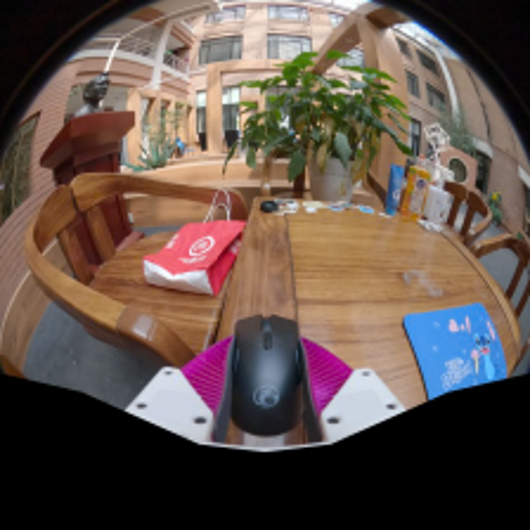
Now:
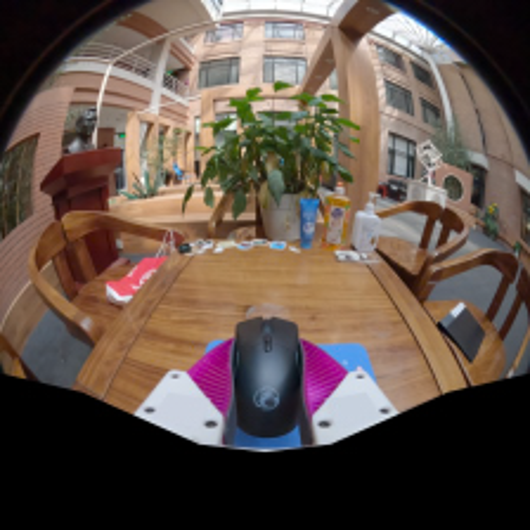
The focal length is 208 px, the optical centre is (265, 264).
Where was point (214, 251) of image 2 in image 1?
[306, 211]
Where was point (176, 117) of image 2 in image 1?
[177, 92]
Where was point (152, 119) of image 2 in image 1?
[153, 94]
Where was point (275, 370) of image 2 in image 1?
moved
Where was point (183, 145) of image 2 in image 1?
[185, 119]
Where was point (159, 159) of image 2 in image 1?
[162, 133]
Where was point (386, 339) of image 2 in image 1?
[487, 299]
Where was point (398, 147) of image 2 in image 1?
hidden
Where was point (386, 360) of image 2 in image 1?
[493, 315]
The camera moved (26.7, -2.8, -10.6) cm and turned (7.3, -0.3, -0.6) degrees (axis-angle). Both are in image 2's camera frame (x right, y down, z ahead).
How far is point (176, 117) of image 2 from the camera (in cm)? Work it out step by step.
Same point in image 1: (177, 92)
Lens distortion: too large to triangulate
Depth by eye ≈ 528.7 cm
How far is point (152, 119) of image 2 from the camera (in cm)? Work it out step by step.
Same point in image 1: (153, 94)
Lens distortion: too large to triangulate
Depth by eye ≈ 430.9 cm
